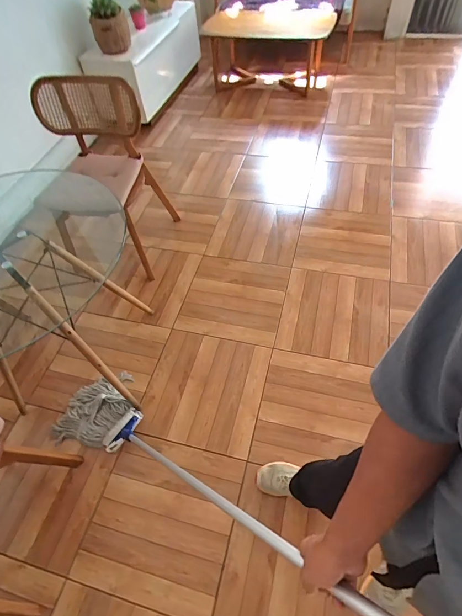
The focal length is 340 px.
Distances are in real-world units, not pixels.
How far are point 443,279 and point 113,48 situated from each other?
98.05 inches

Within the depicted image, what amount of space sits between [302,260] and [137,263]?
931mm

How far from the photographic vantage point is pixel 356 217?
1.96 meters

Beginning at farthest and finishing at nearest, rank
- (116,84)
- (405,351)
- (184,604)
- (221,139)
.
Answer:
(221,139)
(116,84)
(184,604)
(405,351)

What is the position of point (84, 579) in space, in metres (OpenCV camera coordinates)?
(-0.486, 0.900, 1.119)

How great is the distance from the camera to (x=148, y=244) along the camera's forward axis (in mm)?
2030

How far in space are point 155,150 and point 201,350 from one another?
1.66m

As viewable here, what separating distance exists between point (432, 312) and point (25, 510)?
60.29 inches

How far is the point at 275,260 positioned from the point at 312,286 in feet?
0.84

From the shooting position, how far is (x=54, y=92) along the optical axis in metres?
1.43

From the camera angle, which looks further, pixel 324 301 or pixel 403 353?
pixel 324 301

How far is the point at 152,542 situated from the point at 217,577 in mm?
249

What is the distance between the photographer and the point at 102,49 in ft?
6.94

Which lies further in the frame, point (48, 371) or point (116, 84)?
point (48, 371)

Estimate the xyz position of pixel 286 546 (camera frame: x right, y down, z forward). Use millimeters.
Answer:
(92, 391, 549)

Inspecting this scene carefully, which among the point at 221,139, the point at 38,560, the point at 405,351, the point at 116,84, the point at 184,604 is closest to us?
the point at 405,351

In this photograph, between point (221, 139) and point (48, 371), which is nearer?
point (48, 371)

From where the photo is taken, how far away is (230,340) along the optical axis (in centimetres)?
160.7

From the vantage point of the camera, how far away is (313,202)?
8.638 feet

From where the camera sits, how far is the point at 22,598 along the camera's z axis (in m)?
1.11

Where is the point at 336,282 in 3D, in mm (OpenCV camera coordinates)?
(539, -127, 1730)

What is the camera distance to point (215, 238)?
203.8 cm

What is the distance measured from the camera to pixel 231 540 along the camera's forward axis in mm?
1140
